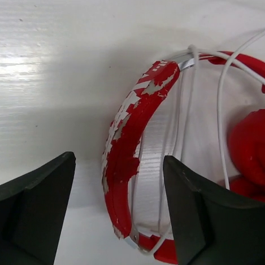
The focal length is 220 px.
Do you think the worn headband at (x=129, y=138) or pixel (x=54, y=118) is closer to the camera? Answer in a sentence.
Comparing how far the worn headband at (x=129, y=138) and pixel (x=54, y=118) are from the camera, the nearer is the worn headband at (x=129, y=138).

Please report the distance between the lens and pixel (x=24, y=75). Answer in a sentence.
The distance between the lens and pixel (x=24, y=75) is 6.0 inches.

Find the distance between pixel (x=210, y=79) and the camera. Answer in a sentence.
Pixel (x=210, y=79) sits 7.7 inches from the camera.

